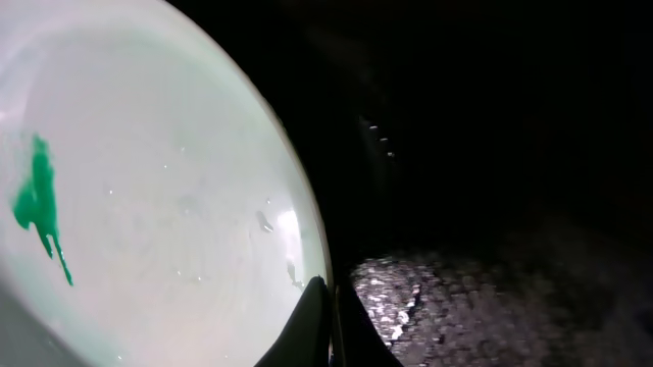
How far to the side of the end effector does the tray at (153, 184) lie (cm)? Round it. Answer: 6 cm to the left
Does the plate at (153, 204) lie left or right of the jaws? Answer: Left
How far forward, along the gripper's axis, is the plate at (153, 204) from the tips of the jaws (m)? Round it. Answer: 0.04 m
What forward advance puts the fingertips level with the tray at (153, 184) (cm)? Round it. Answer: 4 cm
